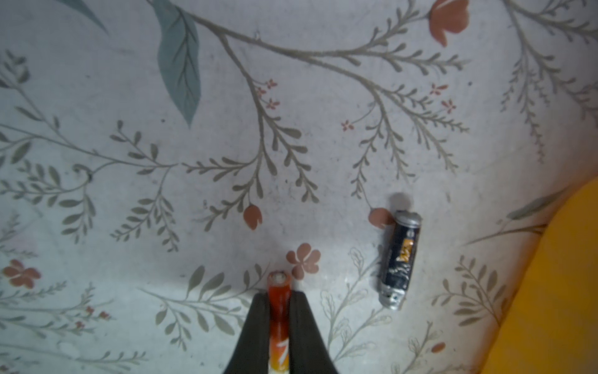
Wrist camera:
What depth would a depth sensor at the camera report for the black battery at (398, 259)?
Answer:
8.9 cm.
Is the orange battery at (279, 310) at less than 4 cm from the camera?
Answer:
No.
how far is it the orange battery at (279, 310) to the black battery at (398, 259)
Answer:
5.5 cm.
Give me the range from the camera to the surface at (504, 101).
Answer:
8.1 cm.
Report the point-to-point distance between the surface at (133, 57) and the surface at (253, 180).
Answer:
5.9 cm.
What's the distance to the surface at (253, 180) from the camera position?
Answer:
8.6 cm.
